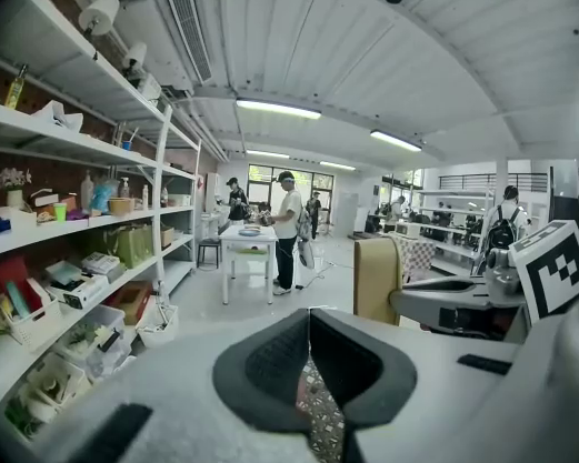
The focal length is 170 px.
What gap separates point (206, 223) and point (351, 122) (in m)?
3.49

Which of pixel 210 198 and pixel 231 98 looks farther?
pixel 210 198

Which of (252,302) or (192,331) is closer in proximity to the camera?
(192,331)

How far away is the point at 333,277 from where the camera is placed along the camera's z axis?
9.076ft

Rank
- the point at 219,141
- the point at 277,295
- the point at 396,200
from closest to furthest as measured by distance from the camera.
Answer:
the point at 277,295
the point at 396,200
the point at 219,141

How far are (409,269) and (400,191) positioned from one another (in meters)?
3.23

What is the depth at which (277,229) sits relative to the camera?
2069mm

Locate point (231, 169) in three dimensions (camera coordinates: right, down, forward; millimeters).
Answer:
(-1859, -1964, 5073)

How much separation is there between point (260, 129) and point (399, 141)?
3179 millimetres

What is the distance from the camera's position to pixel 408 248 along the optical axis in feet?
7.66

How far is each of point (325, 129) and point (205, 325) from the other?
13.354 ft

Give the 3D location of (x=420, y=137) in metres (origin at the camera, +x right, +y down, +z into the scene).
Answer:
(2.628, -1.943, 2.539)

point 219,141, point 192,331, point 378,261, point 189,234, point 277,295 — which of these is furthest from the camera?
point 219,141

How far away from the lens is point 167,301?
4.961ft

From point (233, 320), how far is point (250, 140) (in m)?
4.31

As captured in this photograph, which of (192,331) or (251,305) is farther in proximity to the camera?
(251,305)

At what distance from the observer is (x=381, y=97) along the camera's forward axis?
1.86 m

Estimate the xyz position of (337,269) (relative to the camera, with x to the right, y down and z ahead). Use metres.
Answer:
(0.910, 0.734, 3.104)

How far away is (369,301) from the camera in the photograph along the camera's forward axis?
17.2cm

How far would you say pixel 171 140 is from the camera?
1769 millimetres

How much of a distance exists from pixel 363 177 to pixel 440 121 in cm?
304.8

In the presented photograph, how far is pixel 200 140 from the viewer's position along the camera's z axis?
2.21 metres

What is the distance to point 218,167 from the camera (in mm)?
5087
